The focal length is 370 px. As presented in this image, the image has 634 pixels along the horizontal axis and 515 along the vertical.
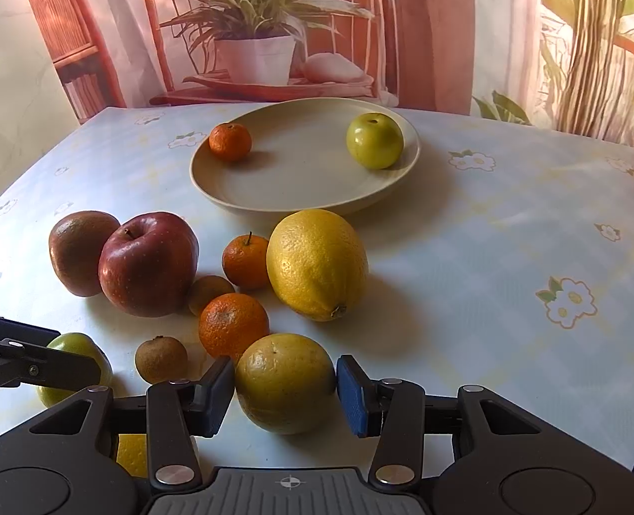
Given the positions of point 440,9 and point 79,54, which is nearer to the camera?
point 440,9

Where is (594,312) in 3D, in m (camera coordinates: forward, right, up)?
(0.190, 0.179, -0.031)

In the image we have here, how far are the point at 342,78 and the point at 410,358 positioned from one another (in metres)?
0.456

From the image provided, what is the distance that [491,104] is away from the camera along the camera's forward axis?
47.9cm

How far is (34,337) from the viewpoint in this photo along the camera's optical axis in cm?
17.5

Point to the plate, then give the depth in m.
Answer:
[303,188], 0.297 m

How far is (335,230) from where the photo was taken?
0.190 meters

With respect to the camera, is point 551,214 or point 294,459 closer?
point 294,459

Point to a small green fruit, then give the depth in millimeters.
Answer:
[374, 139], 281 millimeters

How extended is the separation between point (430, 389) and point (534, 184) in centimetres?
21.7

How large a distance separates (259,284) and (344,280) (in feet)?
0.212

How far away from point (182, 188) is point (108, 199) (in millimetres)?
88

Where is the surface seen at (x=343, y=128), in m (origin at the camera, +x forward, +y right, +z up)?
(0.360, 0.028, 0.129)

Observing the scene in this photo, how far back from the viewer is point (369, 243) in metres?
0.253

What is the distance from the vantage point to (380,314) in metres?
0.211

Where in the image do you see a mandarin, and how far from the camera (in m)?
[229,141], 0.320 m

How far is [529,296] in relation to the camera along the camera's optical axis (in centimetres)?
20.7

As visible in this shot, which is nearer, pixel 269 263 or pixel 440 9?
pixel 269 263

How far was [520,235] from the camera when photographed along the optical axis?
24.4cm

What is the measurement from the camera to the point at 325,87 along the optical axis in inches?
20.93

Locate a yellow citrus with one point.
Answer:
(285, 381)
